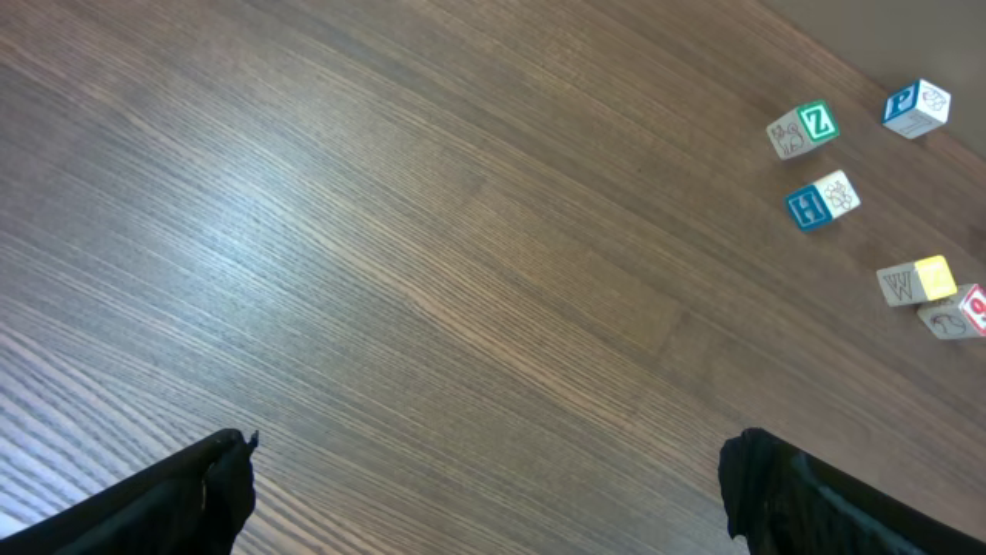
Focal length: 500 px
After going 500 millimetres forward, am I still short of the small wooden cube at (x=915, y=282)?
nope
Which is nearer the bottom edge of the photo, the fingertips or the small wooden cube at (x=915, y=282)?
the fingertips
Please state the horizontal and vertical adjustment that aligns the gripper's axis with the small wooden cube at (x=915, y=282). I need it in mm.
312 to the right / 92 down
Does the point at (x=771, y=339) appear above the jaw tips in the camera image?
yep
